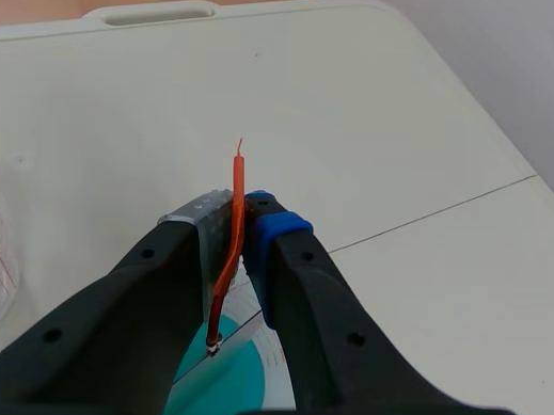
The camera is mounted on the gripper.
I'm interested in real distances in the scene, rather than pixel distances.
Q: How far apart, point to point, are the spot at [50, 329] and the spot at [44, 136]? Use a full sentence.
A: From the spot at [50, 329] to the spot at [44, 136] it is 10.9 in.
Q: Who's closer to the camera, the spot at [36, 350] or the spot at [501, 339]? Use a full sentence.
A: Between the spot at [36, 350] and the spot at [501, 339], the one more in the foreground is the spot at [36, 350].
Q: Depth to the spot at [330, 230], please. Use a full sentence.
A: The z-distance from the camera to the spot at [330, 230] is 12.4 in.
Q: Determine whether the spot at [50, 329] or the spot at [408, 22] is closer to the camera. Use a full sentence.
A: Between the spot at [408, 22] and the spot at [50, 329], the nearer to the camera turns out to be the spot at [50, 329].
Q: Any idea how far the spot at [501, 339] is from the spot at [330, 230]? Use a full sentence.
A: Measured in 3D, the distance from the spot at [501, 339] to the spot at [330, 230] is 5.8 in.
